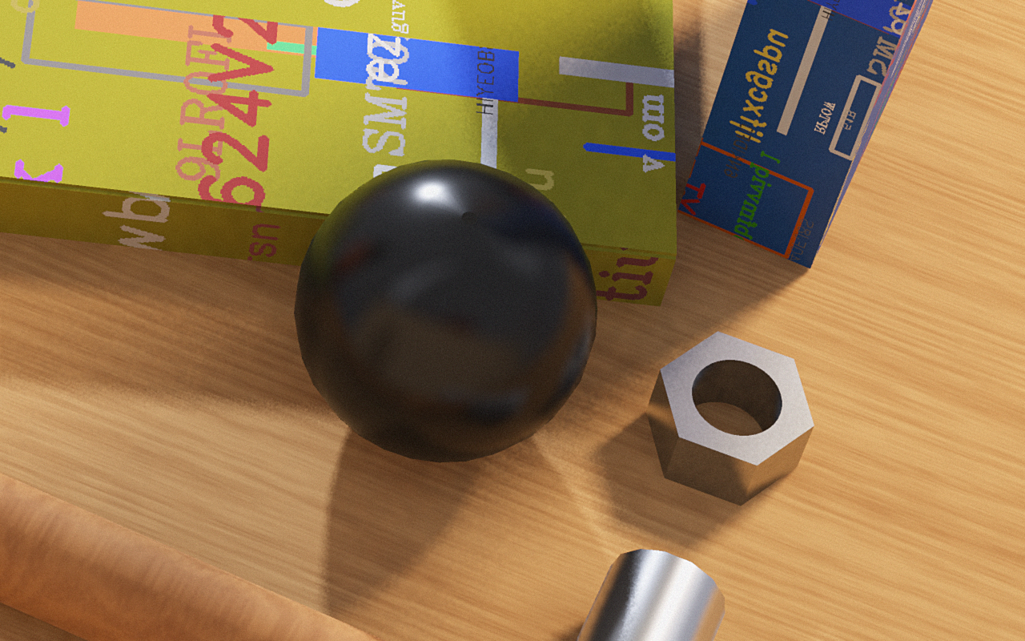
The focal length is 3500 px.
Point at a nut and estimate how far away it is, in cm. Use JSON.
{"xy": [743, 388], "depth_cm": 80.4}
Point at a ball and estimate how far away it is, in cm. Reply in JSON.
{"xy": [445, 310], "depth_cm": 73.7}
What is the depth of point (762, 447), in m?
0.783
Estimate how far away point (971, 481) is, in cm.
80.9
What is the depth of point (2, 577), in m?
0.730
